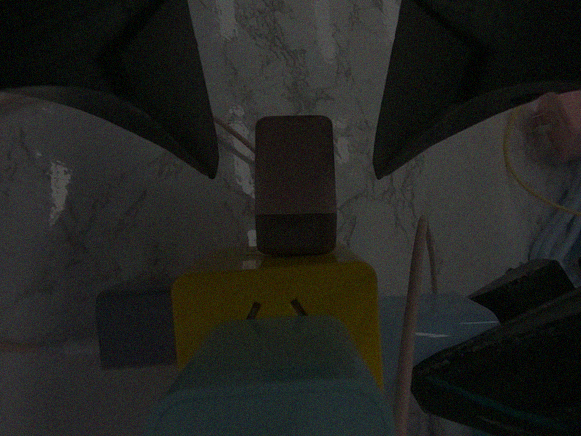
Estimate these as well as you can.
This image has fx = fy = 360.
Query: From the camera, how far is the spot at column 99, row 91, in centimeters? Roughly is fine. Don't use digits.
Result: Six centimetres.
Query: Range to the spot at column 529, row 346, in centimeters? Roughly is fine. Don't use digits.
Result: Ten centimetres.
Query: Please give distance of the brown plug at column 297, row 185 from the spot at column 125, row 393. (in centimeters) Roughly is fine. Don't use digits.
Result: Eleven centimetres.
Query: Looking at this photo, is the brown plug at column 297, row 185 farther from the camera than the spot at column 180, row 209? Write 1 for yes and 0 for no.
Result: 0
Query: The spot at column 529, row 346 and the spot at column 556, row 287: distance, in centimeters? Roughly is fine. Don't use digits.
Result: Seven centimetres.
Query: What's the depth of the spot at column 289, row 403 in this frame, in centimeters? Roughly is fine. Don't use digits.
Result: Six centimetres.
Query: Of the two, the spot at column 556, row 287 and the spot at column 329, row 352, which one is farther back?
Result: The spot at column 556, row 287.
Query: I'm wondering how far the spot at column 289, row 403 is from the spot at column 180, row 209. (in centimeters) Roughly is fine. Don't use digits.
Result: Twelve centimetres.
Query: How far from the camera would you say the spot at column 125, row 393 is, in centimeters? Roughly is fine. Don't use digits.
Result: Fourteen centimetres.
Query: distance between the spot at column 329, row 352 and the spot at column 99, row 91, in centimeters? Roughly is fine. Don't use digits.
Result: Seven centimetres.
